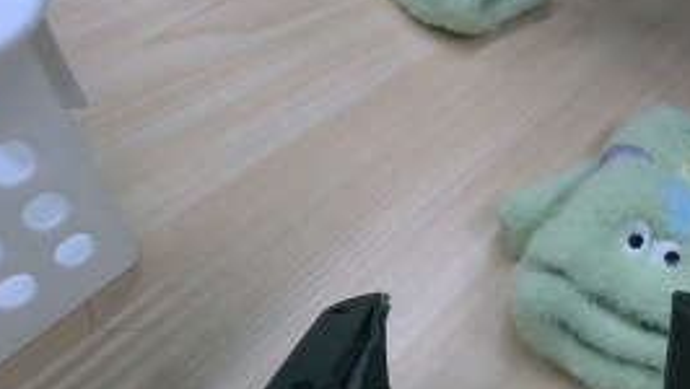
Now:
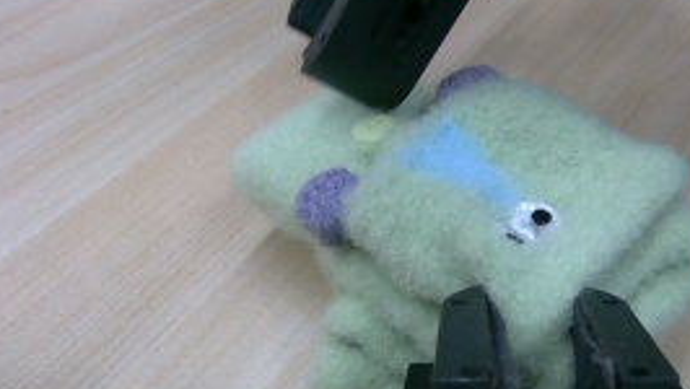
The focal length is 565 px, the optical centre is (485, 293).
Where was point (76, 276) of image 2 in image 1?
[298, 193]
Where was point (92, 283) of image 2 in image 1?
[311, 201]
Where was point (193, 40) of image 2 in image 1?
[375, 19]
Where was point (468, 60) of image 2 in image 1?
[600, 68]
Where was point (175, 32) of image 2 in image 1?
[360, 10]
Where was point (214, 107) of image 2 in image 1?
[396, 76]
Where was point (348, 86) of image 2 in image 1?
moved
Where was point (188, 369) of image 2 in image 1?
[390, 276]
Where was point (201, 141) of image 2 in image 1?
[388, 102]
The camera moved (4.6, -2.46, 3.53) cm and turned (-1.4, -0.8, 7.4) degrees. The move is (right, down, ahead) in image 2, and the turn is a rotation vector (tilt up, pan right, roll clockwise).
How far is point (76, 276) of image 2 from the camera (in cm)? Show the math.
In image 1: (298, 193)
Lens distortion: small
With the camera's turn undone = (298, 193) rotated by (1.4, 0.8, -7.4) degrees = (294, 204)
Disparity in x = 294 − 76 = 218 px
Pixels from centre = 294 − 485 = -191 px
Depth = (focal length × move right − pixels from centre × move ahead) / disparity = (565 × 4.6 − (-191) × 3.53) / 218 = (2599 − (-674.23)) / 218 = 3273.23 / 218 = 15.0 cm
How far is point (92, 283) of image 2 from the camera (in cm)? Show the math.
In image 1: (311, 201)
Lens distortion: small
With the camera's turn undone = (311, 201) rotated by (1.4, 0.8, -7.4) degrees = (308, 210)
Disparity in x = 308 − 92 = 216 px
Pixels from centre = 308 − 485 = -177 px
Depth = (focal length × move right − pixels from centre × move ahead) / disparity = (565 × 4.6 − (-177) × 3.53) / 216 = (2599 − (-624.81)) / 216 = 3223.81 / 216 = 14.9 cm
